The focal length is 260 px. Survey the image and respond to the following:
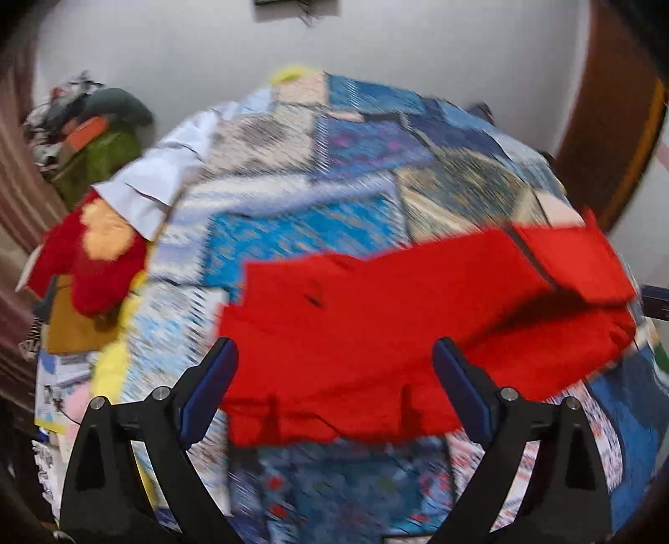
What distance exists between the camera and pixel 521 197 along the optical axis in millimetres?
315

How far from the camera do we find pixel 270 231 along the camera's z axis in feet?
1.129

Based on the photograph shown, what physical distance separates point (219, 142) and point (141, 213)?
22.7 cm

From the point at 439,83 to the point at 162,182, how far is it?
1.548m

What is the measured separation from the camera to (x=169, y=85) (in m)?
0.917

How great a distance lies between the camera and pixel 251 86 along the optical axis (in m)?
1.075

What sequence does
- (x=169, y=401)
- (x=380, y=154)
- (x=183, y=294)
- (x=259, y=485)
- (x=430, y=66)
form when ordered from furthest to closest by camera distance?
(x=430, y=66) → (x=380, y=154) → (x=183, y=294) → (x=259, y=485) → (x=169, y=401)

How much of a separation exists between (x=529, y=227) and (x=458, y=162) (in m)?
0.147

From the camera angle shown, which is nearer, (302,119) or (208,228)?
(208,228)

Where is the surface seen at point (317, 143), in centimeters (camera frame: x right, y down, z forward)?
(-3.3, -25.3, 46.8)

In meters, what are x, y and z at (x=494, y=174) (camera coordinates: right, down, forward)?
(0.256, -0.153, 0.332)

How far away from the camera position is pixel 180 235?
1.046 ft

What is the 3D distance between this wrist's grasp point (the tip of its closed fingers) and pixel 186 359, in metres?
0.169

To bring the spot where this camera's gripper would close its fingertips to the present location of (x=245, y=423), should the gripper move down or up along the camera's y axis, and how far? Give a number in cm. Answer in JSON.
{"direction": "down", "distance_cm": 10.3}

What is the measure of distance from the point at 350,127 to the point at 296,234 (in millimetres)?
337

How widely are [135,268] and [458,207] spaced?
50.2 cm

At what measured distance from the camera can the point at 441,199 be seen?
0.319 meters

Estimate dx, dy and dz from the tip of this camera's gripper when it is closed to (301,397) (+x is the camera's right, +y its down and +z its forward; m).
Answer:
(-0.027, 0.070, 0.062)

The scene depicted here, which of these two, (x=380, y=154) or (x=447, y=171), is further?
(x=380, y=154)

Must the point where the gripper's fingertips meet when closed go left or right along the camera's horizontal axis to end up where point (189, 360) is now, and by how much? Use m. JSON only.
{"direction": "left", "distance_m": 0.139}

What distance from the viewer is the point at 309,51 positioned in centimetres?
96.2

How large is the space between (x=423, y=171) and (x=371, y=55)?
121.1cm

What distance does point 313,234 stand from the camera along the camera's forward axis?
340 millimetres

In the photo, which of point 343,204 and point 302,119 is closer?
point 343,204

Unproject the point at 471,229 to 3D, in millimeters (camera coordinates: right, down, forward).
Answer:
(174, -51, 290)

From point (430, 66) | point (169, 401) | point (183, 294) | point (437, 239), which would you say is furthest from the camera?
point (430, 66)

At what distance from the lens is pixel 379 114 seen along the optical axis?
54.3 centimetres
